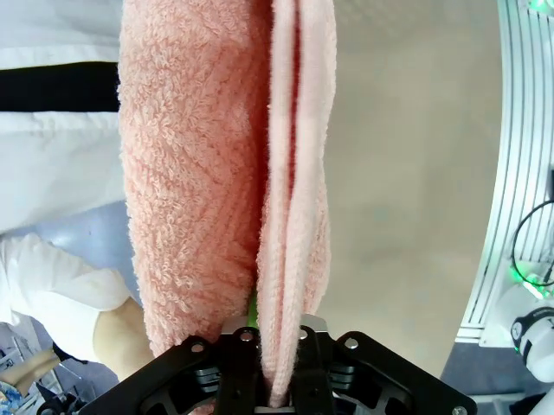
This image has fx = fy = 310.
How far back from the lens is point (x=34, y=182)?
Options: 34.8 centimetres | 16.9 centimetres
34.8 centimetres
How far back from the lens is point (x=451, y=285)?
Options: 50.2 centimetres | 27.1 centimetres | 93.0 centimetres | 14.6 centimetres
50.2 centimetres
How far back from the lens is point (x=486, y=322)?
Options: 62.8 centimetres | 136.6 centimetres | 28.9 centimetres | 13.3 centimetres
62.8 centimetres
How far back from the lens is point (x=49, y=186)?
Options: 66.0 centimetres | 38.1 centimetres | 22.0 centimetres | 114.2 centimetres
38.1 centimetres
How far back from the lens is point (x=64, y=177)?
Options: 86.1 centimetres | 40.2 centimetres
40.2 centimetres
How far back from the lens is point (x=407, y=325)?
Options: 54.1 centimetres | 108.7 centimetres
54.1 centimetres
